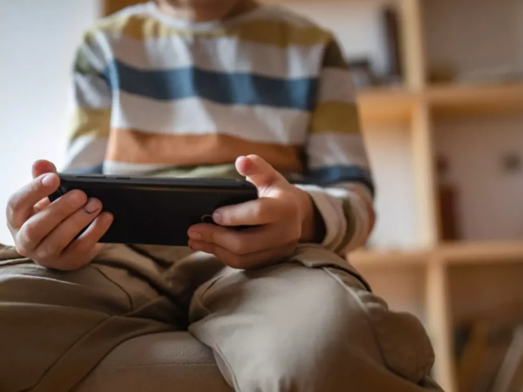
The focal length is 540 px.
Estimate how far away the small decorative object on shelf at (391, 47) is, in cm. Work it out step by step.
Opposite edges: (389, 5), (395, 79)
True size ≈ 20.6 cm
Apparent size = √((395 - 389)² + (79 - 5)²) = 74 px
Distance = focal length × true size / apparent size = 540 × 20.6 / 74 = 150.3 cm
